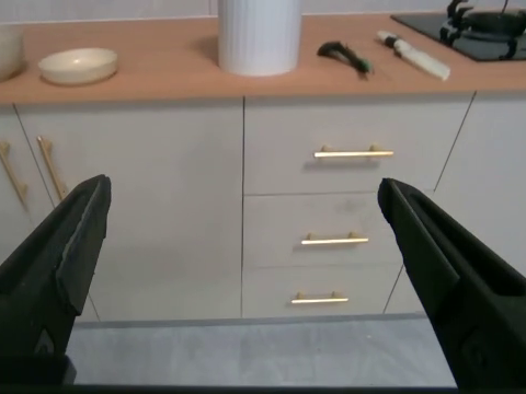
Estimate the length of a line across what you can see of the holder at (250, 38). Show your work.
Actual size ~ 12.9 cm
Opposite edges: (218, 38), (299, 38)
Size in pixels = 299 - 218 = 81 px
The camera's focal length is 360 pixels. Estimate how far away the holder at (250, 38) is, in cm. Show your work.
Distance from the camera = focal length * actual size / size in pixels = 360 * 12.9 / 81 = 57.3 cm
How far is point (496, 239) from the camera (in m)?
0.777
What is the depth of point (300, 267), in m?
0.816
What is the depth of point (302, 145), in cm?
62.2
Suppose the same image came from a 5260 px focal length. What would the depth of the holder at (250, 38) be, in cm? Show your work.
Distance from the camera = focal length * actual size / size in pixels = 5260 * 12.9 / 81 = 837.7 cm
